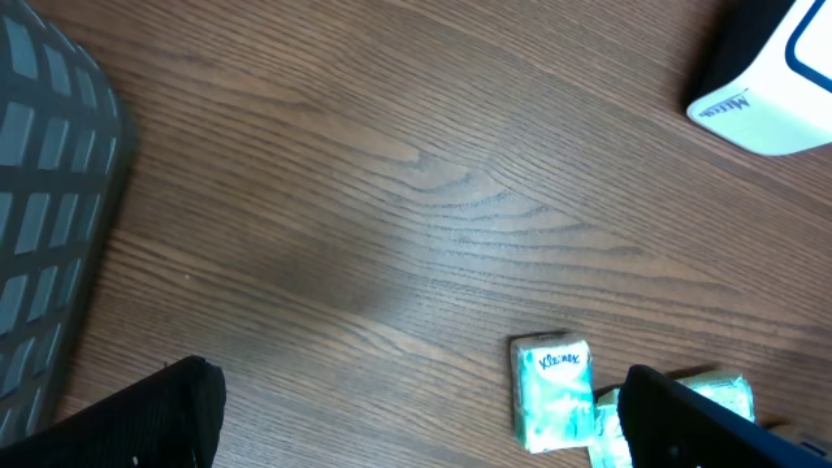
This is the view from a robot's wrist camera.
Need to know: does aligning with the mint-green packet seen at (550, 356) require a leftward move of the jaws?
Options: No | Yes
No
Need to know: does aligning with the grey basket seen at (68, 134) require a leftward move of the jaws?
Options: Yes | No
Yes
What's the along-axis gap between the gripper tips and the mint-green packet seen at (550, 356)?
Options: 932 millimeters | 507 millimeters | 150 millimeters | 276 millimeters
150 millimeters
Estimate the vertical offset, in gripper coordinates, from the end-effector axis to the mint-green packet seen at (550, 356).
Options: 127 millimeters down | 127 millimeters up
127 millimeters down
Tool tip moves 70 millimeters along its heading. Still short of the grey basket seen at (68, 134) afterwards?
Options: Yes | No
Yes
